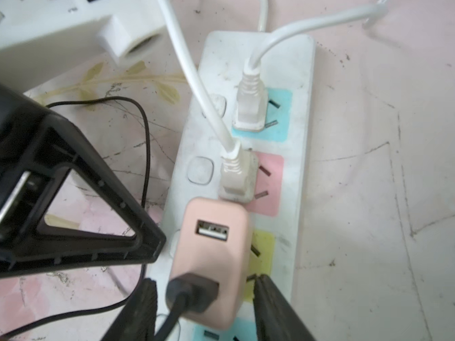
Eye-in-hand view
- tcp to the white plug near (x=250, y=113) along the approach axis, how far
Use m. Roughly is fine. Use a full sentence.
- In the gripper's forward direction, the gap from the tips to the white plug near (x=250, y=113) measures 0.07 meters.
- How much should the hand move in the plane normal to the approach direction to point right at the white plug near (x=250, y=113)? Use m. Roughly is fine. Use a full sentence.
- The alignment correction needed for the white plug near (x=250, y=113) in the gripper's own frame is 0.03 meters right and 0.05 meters up.
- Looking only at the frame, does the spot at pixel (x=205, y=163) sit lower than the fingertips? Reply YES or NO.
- NO.
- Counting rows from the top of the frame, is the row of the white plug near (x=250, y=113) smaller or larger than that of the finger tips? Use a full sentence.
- The row number is smaller for the white plug near (x=250, y=113).
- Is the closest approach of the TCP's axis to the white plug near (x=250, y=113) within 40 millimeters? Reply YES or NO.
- NO
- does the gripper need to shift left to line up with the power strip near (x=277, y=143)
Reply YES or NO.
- NO
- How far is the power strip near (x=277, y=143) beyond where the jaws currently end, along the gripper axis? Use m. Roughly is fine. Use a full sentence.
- In the gripper's forward direction, the gap from the tips to the power strip near (x=277, y=143) measures 0.07 meters.
